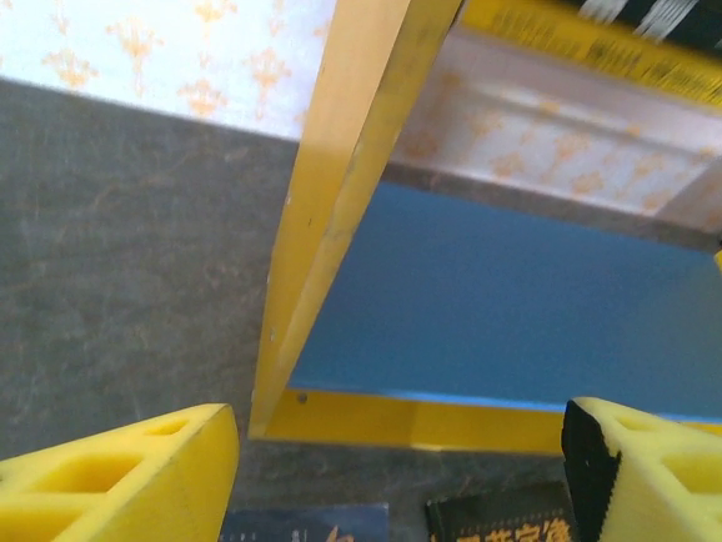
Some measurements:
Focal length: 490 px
If both were identical tools, which would look larger to this wrist camera, the yellow book @ (520, 16) or the dark book @ (531, 513)?
the yellow book
Answer true or false: in the wrist camera view, the gripper is to the left of the dark book @ (531, 513).
true
